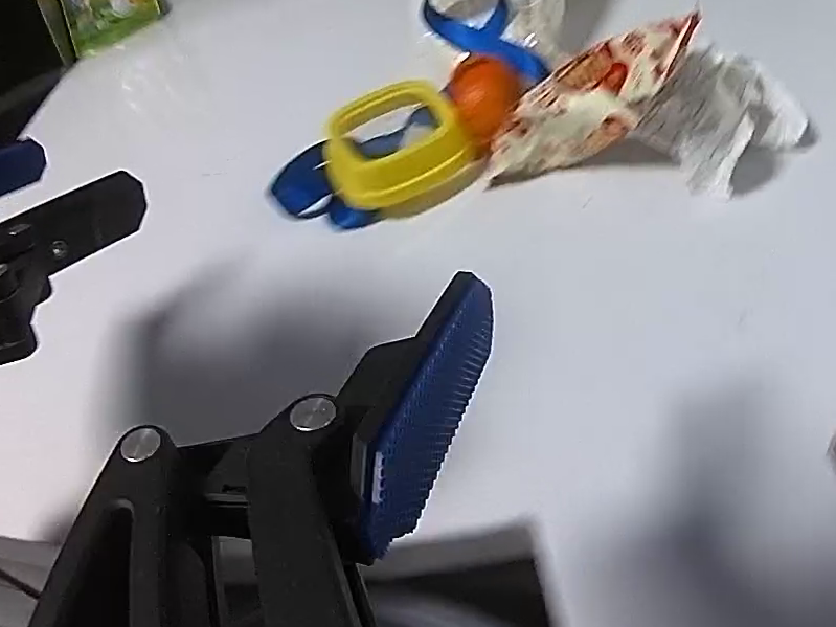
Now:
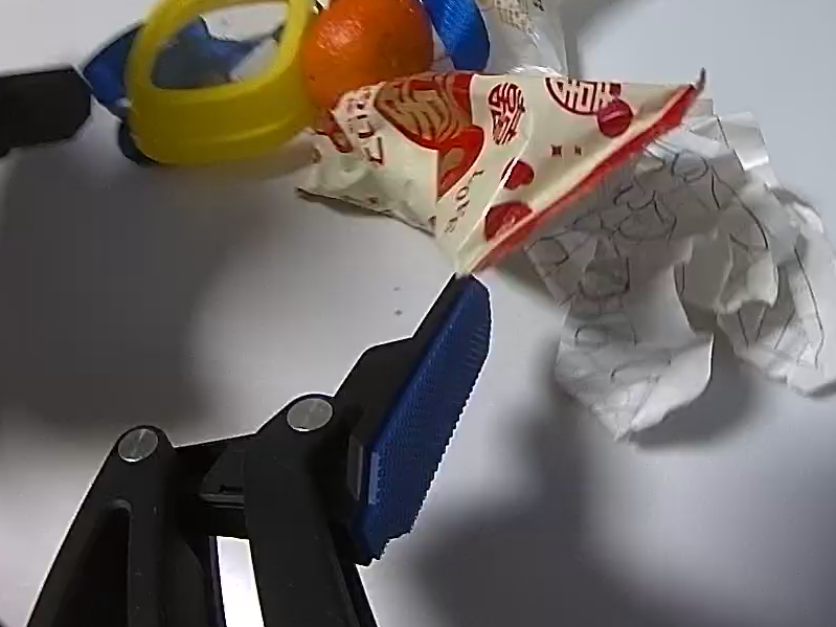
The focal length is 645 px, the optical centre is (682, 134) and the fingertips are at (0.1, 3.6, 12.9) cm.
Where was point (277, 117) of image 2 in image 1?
[455, 151]
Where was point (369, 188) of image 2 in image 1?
[539, 152]
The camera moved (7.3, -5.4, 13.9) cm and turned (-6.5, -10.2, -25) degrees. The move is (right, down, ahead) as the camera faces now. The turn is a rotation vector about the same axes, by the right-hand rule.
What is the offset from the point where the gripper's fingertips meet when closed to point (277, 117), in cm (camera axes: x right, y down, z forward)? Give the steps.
Same point in image 1: (455, 151)
Lens distortion: too large to triangulate
Depth ≈ 15.3 cm
Right of the camera ≈ -11.2 cm
Down from the camera ≈ -0.5 cm
Offset = (right, down, depth) - fingertips = (-11.2, -0.5, 15.3) - (0.1, 3.6, 12.9) = (-11.3, -4.1, 2.4) cm
Between the fingers? no
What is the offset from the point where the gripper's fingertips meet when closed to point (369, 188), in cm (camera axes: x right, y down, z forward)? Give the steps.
Same point in image 1: (539, 152)
Lens distortion: noticeable, but triangulation still works here
Without the rotation = (539, 152) rotated by (6.5, 10.2, 25) degrees = (673, 44)
Shift in x = 673 - 369 = 304 px
Pixels from centre = 673 - 682 = -9 px
Depth = (focal length * move right - pixels from centre * move ahead) / shift = (645 * 7.3 - (-9) * 13.9) / 304 = (4708.5 - (-125.1)) / 304 = 4833.6 / 304 = 15.9 cm
Right of the camera ≈ -8.4 cm
Down from the camera ≈ 1.5 cm
Offset = (right, down, depth) - fingertips = (-8.4, 1.5, 15.9) - (0.1, 3.6, 12.9) = (-8.5, -2.1, 3.0) cm
Between the fingers? no
